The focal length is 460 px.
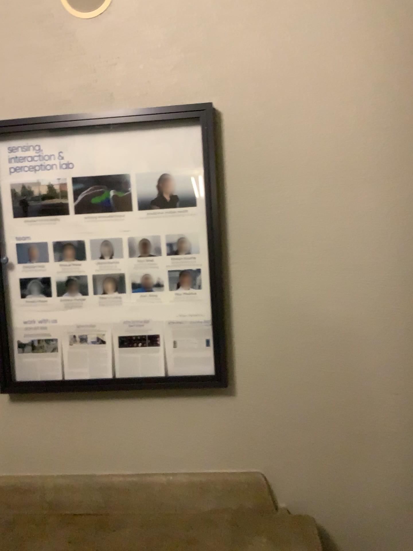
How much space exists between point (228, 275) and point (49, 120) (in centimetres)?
96

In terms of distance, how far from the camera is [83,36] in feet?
6.09

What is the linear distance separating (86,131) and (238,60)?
0.67 metres

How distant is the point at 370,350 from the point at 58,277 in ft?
4.27

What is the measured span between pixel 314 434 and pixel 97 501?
3.10 ft

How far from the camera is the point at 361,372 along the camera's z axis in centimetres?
183

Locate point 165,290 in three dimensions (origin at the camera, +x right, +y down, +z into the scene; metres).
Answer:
(-0.16, 0.09, 1.89)

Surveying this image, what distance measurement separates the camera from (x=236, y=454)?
6.27 feet

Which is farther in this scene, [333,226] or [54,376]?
[54,376]

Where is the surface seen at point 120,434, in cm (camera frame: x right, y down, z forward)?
(-36, 70, 196)

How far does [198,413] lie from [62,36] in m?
1.63

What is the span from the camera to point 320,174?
1801 millimetres

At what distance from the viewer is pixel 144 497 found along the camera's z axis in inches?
75.3

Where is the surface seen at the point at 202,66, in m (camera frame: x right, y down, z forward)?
(-0.01, -0.79, 1.81)

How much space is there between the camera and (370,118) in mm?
1764

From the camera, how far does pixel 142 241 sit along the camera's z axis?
1.89 meters

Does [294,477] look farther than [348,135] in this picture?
Yes

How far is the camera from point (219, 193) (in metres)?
1.80

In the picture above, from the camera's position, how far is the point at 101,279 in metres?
1.91

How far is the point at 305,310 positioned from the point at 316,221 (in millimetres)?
351

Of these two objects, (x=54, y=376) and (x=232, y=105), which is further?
(x=54, y=376)
